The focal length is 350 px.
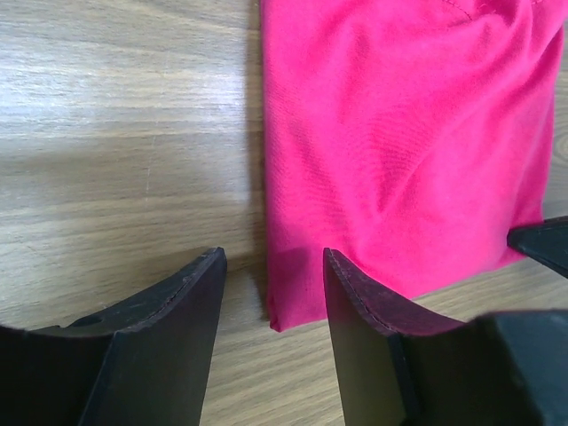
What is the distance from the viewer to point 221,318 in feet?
0.519

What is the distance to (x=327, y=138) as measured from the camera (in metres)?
0.160

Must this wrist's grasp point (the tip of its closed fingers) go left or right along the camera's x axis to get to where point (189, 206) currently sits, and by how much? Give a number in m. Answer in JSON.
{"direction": "left", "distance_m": 0.034}

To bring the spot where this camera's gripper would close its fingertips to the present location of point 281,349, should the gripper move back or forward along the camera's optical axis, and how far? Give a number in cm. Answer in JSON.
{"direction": "forward", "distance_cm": 2.7}

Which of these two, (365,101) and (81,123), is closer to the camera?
(81,123)

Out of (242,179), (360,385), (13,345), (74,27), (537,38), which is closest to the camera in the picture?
(13,345)

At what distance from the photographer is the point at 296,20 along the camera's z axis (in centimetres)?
14.5

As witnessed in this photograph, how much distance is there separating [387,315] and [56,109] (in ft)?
0.402

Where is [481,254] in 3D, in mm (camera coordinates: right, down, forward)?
(129, 24, 228)

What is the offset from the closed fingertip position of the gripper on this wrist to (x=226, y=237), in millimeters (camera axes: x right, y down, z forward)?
(-20, -8, 3)

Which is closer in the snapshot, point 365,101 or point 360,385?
point 360,385

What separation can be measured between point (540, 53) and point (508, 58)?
30mm

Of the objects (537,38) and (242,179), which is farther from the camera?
(537,38)

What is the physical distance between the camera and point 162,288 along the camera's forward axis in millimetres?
98

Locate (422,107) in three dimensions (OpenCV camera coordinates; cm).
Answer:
(7.2, -5.8, 18.2)

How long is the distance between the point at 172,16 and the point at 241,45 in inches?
1.09

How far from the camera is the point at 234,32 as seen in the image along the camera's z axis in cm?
13.8

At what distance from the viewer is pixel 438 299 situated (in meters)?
0.226

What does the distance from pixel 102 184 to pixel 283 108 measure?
3.04 inches

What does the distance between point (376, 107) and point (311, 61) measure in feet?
0.136

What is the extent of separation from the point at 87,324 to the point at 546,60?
279mm

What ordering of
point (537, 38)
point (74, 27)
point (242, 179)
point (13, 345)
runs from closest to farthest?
point (13, 345), point (74, 27), point (242, 179), point (537, 38)

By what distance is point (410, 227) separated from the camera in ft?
0.638

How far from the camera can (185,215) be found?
5.60 inches

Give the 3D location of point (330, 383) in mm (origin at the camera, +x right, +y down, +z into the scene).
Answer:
(25, 94, 196)

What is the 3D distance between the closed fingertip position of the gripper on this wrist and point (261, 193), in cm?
2.9

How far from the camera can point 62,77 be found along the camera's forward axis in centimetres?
11.5
